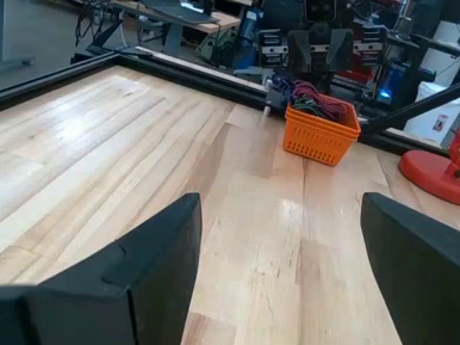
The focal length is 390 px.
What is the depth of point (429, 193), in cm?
61.5
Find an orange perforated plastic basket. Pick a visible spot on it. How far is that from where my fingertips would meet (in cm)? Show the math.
Where the fingertips would meet: at (285, 213), depth ~ 11.0 cm
Orange perforated plastic basket: at (319, 140), depth ~ 58.3 cm
Ahead = object depth - fingertip depth = 58.3 - 11.0 = 47.3 cm
Right of the fingertips ~ 9.6 cm
Down from the fingertips ~ -2.7 cm
Straight-line distance = sqrt(ahead**2 + right**2 + down**2) = sqrt(47.3**2 + 9.6**2 + (-2.7)**2) = 48.3 cm
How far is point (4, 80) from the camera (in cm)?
259.1
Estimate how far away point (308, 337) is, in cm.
29.5
